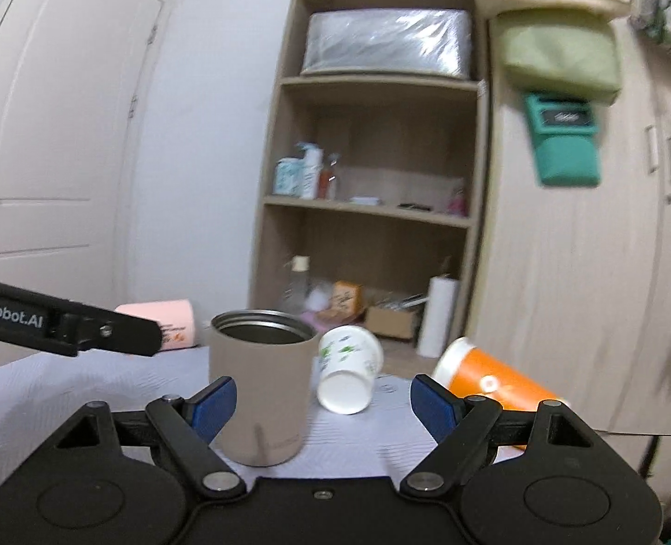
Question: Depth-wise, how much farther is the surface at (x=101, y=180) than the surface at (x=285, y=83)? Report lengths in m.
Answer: 0.412 metres.

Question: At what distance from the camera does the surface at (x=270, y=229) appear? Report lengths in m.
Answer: 0.821 metres.

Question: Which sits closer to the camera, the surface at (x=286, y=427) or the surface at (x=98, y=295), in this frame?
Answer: The surface at (x=286, y=427).

